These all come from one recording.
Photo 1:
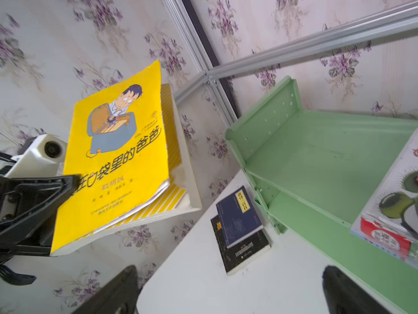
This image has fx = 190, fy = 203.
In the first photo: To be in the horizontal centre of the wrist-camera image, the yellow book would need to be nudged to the right.
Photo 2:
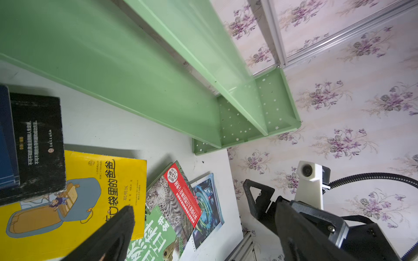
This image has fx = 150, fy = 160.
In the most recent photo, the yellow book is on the left.
